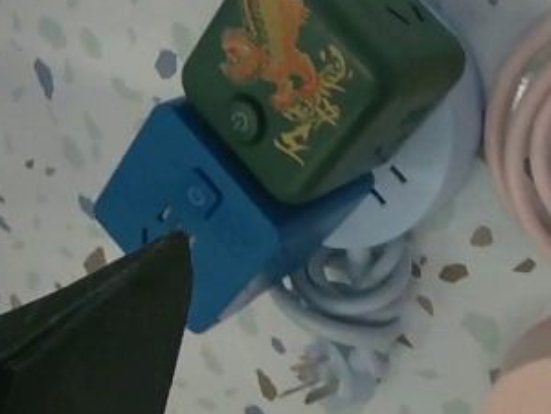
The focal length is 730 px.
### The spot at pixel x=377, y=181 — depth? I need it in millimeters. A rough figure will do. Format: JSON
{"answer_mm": 259}

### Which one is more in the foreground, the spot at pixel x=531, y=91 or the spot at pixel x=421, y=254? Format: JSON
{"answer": "spot at pixel x=531, y=91"}

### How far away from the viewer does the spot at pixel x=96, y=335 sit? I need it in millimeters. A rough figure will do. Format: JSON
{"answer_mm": 112}

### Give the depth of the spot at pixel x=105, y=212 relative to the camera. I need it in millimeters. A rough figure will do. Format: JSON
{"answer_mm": 258}

